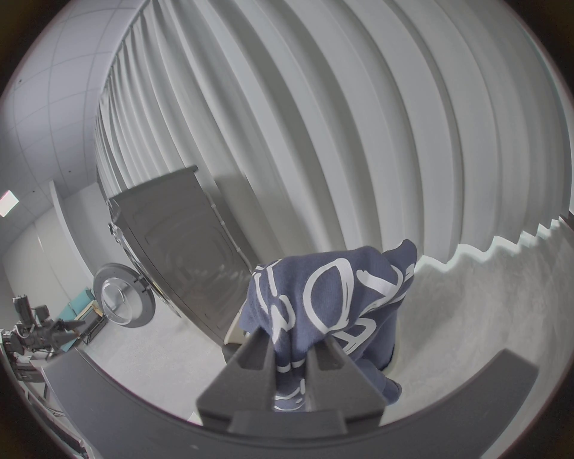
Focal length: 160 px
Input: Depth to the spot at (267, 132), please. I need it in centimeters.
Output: About 62.3 centimeters.
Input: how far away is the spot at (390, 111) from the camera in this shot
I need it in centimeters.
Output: About 38.9 centimeters.
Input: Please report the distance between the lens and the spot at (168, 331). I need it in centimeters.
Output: About 90.4 centimeters.
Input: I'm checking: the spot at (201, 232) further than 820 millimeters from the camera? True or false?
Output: False.
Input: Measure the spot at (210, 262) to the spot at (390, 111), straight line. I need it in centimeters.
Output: About 91.1 centimeters.
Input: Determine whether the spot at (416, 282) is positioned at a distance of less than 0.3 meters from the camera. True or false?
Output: False.
